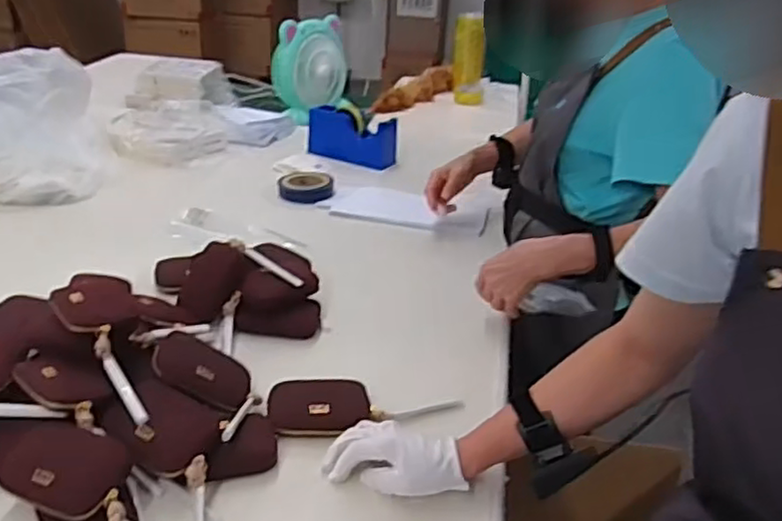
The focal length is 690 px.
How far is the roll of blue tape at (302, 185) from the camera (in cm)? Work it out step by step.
Opposite edges: (277, 187), (334, 187)
Real span ~ 11.3 cm
Span in the image = 334 - 277 = 57 px
Distance = focal length * real span / span in the image = 690 * 11.3 / 57 = 136.8 cm
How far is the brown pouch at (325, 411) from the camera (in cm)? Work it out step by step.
Opposite edges: (266, 407), (371, 407)
Real span ~ 12.1 cm
Span in the image = 371 - 266 = 105 px
Distance = focal length * real span / span in the image = 690 * 12.1 / 105 = 79.5 cm
